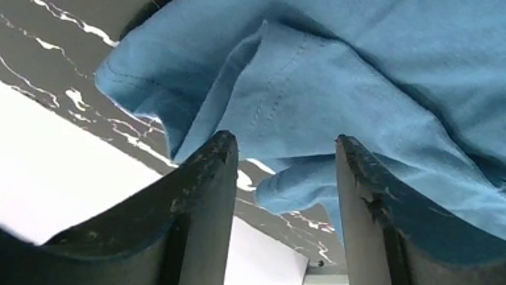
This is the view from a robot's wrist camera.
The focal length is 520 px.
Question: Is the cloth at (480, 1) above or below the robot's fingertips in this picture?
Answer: The cloth at (480, 1) appears above the robot's fingertips in the picture.

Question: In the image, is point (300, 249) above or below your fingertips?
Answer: In the image, point (300, 249) is below the fingertips.

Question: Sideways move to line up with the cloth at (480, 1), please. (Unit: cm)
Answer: Estimate: 5.5 centimetres to the right.

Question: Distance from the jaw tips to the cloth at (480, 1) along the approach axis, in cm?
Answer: 2.8 centimetres ahead.

